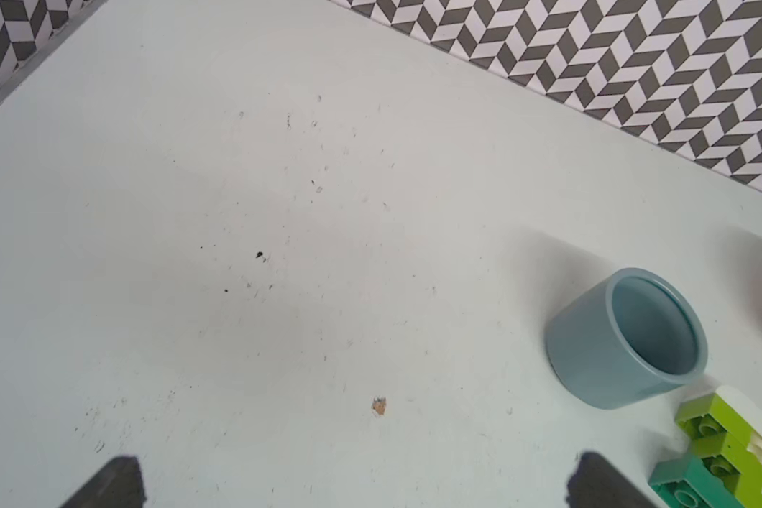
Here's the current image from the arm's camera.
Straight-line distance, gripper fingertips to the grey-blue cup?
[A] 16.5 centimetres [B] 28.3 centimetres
[B]
